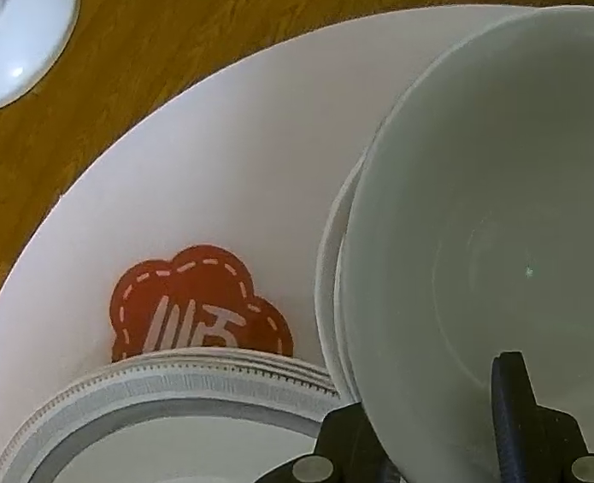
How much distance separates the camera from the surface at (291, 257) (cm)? 21.9 cm
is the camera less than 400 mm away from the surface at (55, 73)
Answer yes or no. No
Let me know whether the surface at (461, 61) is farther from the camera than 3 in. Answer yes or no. Yes
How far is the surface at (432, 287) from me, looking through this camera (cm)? 12.9 cm
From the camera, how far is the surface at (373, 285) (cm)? 10.2 cm
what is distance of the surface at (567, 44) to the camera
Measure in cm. 10.1 cm
